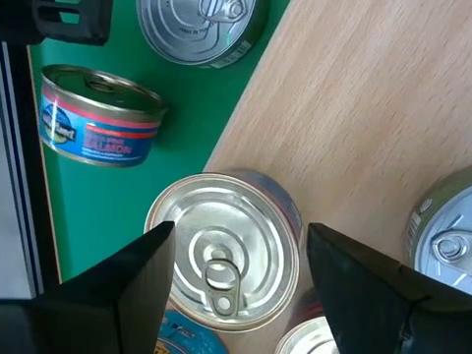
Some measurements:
Q: Looking at the image, how far left or right of the fingertips is the blue-labelled tin at (185,338)? (Unit: cm) Just the number. Use signs: + is left.
A: 3.0
Q: Would the hand remain short of the blue-labelled tin at (185,338) following a 3 centimeters forward move along its axis? Reply YES or NO.
A: YES
